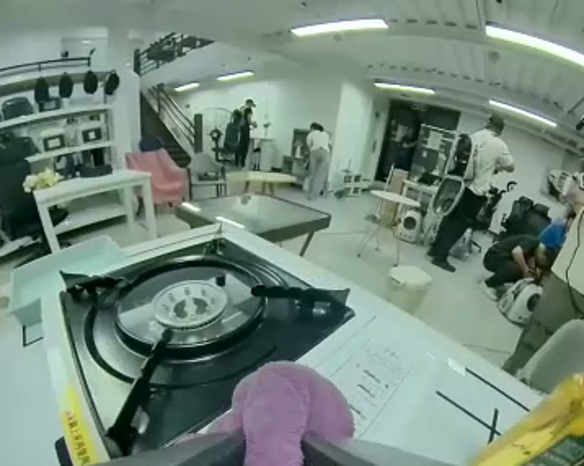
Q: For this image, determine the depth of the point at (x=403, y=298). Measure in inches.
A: 55.8 inches.
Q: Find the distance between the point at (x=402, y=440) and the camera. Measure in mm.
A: 174 millimetres.
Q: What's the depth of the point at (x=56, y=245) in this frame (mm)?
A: 1348 millimetres.
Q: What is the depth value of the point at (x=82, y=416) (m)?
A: 0.145 metres.
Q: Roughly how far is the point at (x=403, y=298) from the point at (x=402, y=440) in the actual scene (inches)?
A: 54.5 inches.
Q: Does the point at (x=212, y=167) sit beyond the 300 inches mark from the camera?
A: No.
